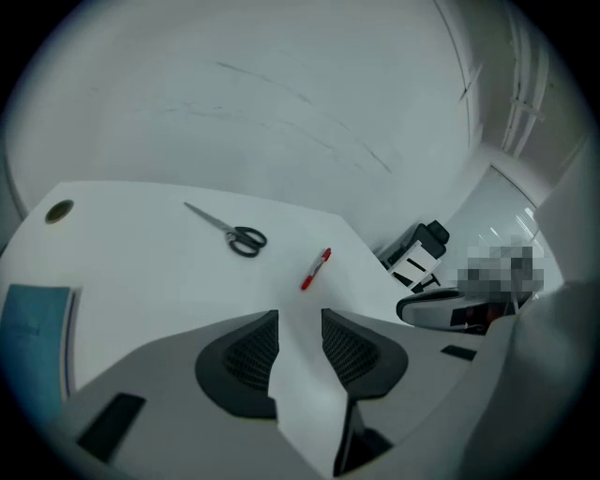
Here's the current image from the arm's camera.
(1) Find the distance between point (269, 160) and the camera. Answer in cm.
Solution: Approximately 47.9cm.
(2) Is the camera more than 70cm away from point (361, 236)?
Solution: Yes.
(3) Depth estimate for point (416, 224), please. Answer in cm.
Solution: Approximately 160.7cm.
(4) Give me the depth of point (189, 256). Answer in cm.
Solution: Approximately 16.0cm.
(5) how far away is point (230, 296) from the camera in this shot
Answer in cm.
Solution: Approximately 15.3cm.
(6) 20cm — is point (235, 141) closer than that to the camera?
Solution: No.
